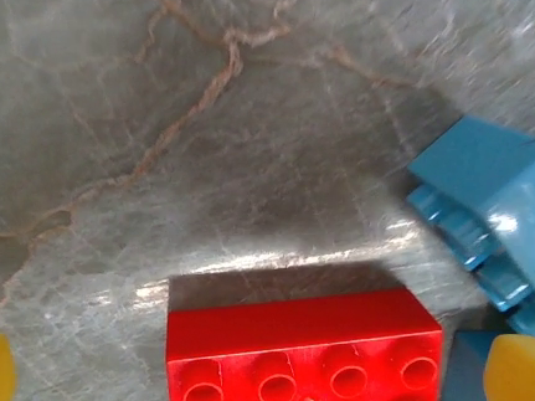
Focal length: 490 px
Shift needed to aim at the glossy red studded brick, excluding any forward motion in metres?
right 0.013 metres / down 0.018 metres
